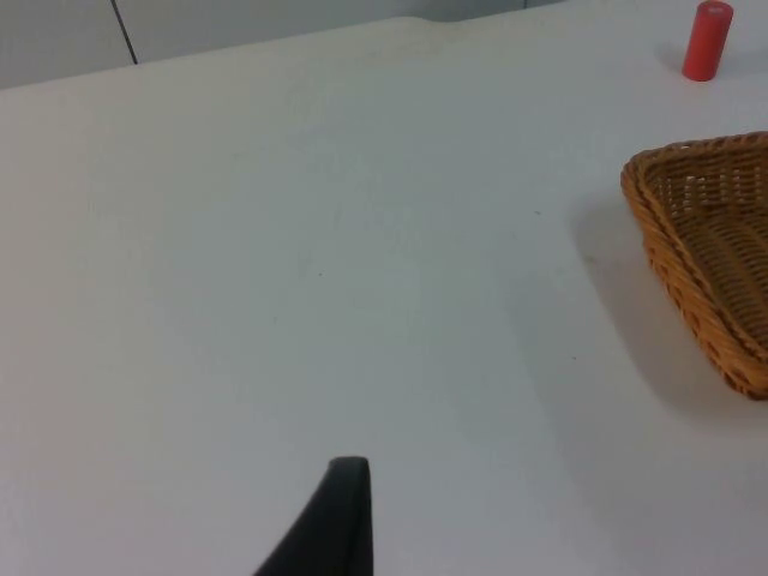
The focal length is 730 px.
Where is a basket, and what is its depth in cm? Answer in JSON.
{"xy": [672, 257], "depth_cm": 44.7}
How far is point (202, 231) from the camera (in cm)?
58.4
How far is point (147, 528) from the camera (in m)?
0.42
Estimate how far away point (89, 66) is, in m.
0.76
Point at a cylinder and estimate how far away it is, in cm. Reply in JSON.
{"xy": [707, 41], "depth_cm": 64.0}
